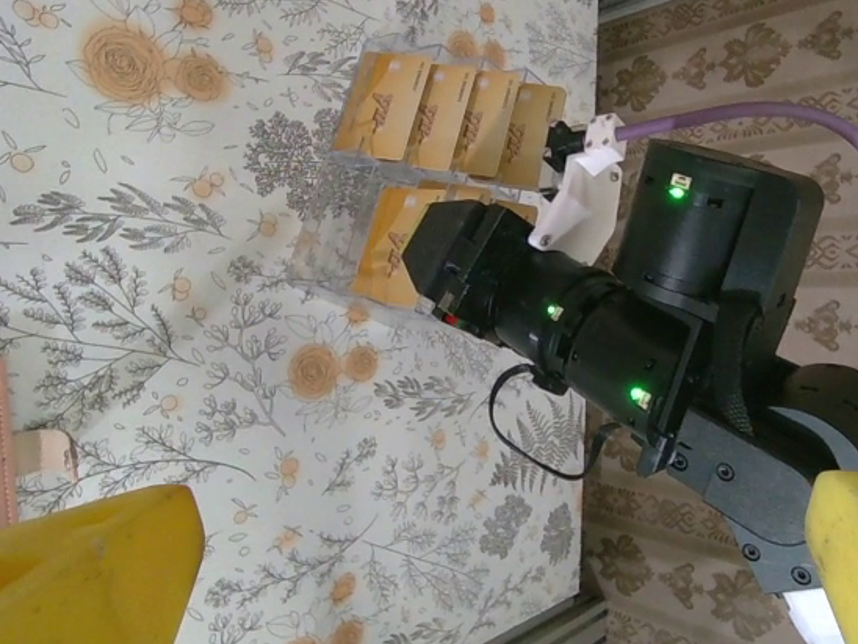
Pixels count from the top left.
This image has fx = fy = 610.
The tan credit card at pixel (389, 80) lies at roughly 44.6 centimeters from the camera.
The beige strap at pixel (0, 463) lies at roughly 29.4 centimeters from the camera.
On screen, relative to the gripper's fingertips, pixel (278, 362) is higher.
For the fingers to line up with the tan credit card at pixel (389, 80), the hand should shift 7.8 centimeters to the left.
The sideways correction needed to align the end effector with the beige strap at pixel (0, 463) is 24.1 centimeters to the left.
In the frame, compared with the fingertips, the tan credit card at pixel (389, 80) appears higher.
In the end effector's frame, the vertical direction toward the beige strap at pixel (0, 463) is down.
